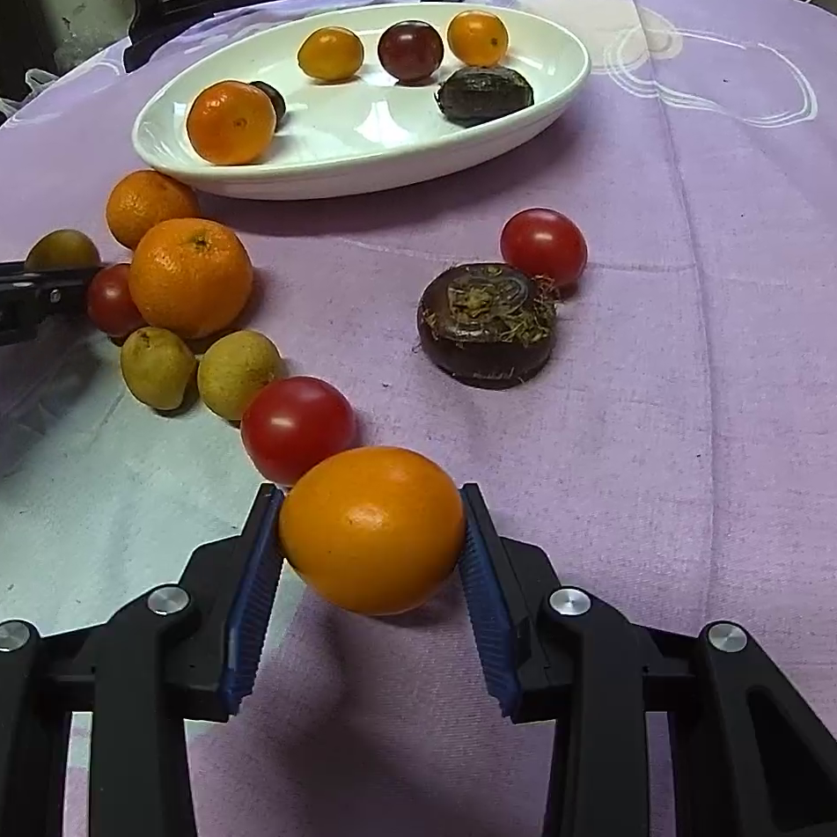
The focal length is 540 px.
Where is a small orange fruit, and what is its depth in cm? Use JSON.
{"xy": [373, 531], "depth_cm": 9.5}
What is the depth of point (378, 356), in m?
0.17
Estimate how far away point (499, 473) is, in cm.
14.1
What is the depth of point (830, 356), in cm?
13.4
